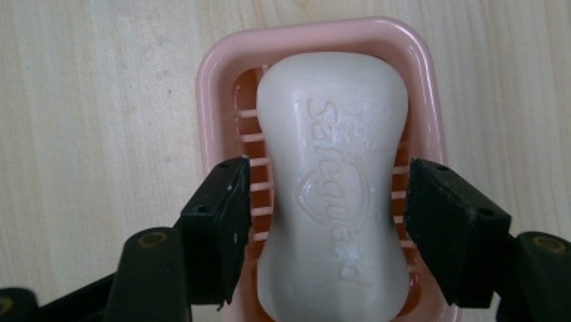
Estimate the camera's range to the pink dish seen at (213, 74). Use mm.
approx. 115 mm

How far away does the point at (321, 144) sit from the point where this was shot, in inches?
approx. 3.8 in

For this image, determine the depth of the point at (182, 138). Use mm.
approx. 146 mm

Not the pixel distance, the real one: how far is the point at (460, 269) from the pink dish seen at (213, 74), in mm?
approx. 96 mm

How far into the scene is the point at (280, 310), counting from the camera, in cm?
approx. 10.5 cm

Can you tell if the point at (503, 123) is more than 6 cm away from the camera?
yes

